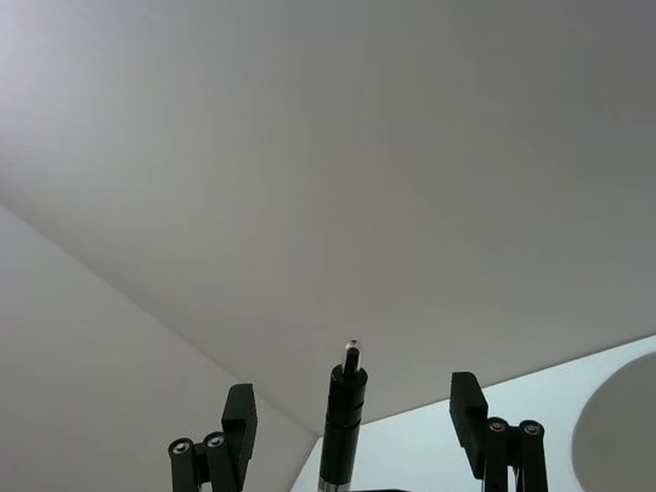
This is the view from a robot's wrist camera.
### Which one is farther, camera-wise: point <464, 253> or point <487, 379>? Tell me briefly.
Looks like point <487, 379>.

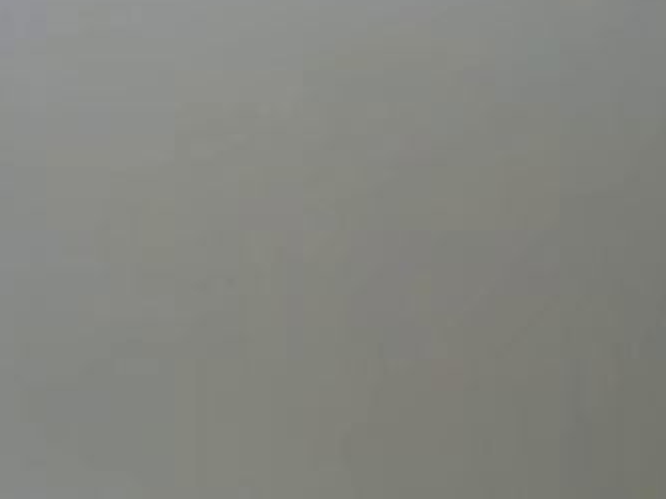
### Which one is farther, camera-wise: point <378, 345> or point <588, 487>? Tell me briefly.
Looks like point <378, 345>.

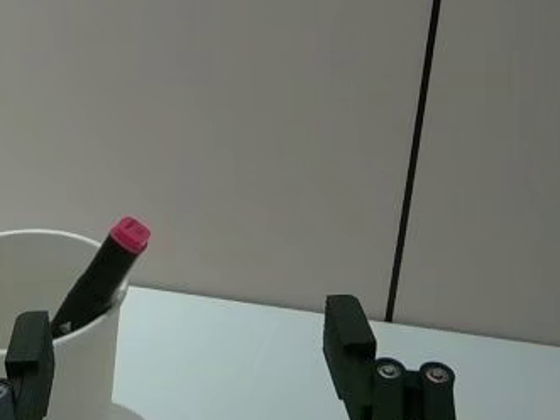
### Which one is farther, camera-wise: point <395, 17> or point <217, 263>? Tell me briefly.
Looks like point <217, 263>.

